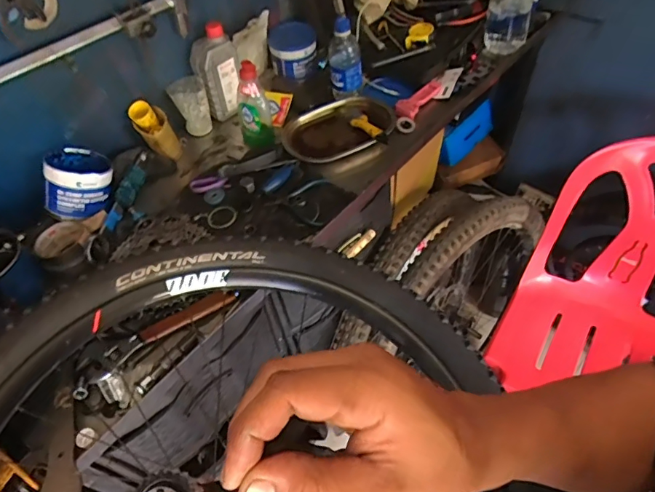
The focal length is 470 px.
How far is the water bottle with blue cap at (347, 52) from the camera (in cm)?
94.1
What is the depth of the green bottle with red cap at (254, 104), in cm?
88.8
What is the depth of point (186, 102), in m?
0.908
